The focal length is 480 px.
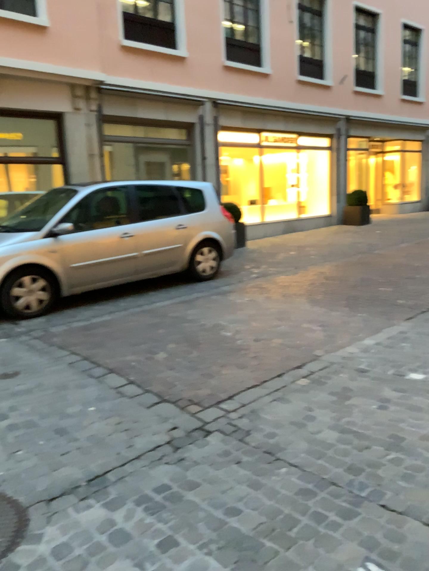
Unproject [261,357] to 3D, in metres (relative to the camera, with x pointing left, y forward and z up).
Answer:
(-0.40, 3.98, -0.65)

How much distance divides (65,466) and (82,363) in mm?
1528

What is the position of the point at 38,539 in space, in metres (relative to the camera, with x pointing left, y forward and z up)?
(0.73, 1.99, -1.09)

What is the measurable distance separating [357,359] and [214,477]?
190 cm

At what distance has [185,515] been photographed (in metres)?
2.06

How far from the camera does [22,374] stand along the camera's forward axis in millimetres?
3775

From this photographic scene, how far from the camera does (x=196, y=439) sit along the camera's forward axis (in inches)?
107

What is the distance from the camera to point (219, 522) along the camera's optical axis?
2.00m

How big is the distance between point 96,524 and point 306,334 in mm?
2832

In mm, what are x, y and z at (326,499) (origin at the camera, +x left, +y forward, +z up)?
(-494, 2098, -969)

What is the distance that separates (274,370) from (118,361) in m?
1.30

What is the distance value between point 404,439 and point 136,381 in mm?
1901

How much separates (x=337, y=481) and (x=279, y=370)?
4.91ft

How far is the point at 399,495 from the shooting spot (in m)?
2.09

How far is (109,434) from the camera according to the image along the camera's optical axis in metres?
2.81

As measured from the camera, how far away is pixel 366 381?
3363mm

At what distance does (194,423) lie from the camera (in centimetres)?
292

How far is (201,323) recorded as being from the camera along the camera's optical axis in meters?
4.90
